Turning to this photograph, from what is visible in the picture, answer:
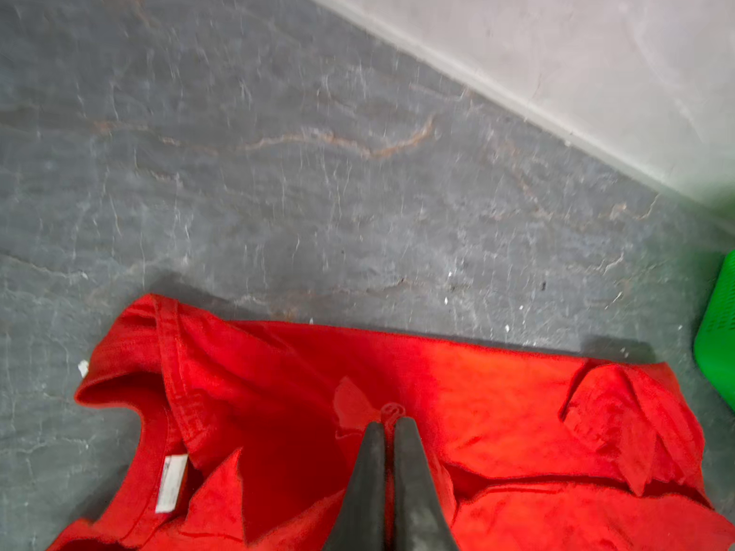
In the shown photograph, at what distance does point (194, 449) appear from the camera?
0.674 ft

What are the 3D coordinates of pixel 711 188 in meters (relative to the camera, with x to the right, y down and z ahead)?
(0.482, -0.114, 0.403)

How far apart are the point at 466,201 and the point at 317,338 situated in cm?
19.0

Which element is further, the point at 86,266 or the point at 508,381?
the point at 508,381

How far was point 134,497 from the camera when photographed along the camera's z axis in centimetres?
19.6

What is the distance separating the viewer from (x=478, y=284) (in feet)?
1.003

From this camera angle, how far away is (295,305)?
0.849ft

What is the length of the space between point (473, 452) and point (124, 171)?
1.147ft

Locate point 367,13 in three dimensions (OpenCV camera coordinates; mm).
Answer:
(0, -243, 306)

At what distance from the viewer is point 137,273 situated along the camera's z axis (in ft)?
0.769

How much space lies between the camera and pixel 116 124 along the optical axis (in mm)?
240

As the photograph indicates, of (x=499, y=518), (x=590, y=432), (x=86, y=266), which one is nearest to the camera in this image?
(x=86, y=266)

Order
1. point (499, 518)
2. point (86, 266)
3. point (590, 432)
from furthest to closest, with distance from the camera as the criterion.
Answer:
1. point (590, 432)
2. point (499, 518)
3. point (86, 266)

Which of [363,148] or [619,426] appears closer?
[363,148]

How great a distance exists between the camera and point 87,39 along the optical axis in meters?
0.241

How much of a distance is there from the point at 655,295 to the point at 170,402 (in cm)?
51.0

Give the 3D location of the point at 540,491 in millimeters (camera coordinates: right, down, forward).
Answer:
(162, 188, 291)

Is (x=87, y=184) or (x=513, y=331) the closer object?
(x=87, y=184)

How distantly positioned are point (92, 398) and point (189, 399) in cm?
5.3

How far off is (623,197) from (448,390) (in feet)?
1.076

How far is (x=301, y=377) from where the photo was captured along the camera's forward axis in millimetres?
239

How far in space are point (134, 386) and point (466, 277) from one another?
0.872 ft

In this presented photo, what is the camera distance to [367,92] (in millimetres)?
295
